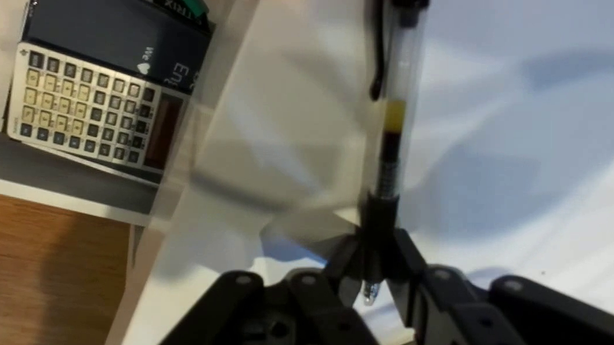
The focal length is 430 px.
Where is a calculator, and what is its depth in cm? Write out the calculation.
Pixel: (83, 109)
Opposite edges: (70, 152), (92, 63)
Apparent span = sqrt((92 - 70)^2 + (152 - 63)^2) = 92 px
Actual span: about 7.0 cm
Distance = focal length * actual span / apparent span = 430 * 7.0 / 92 = 32.7 cm
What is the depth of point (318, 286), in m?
0.12
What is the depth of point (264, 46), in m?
0.12
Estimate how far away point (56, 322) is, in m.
1.05
